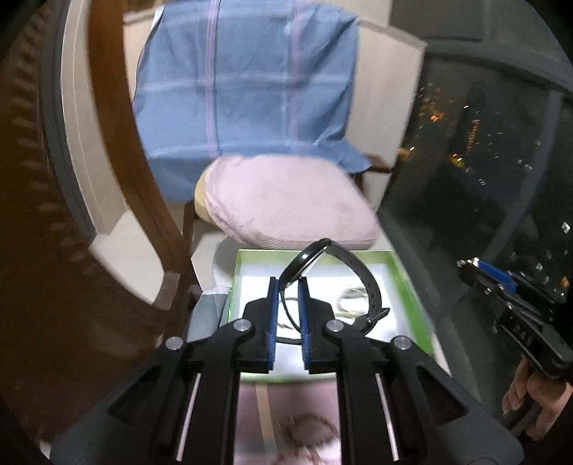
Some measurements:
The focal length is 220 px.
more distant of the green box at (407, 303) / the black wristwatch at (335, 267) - the black wristwatch
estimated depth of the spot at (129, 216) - 42.3 inches
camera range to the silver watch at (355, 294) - 14.0 inches
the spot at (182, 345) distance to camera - 2.4 inches
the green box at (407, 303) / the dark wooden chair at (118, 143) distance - 17.3 inches
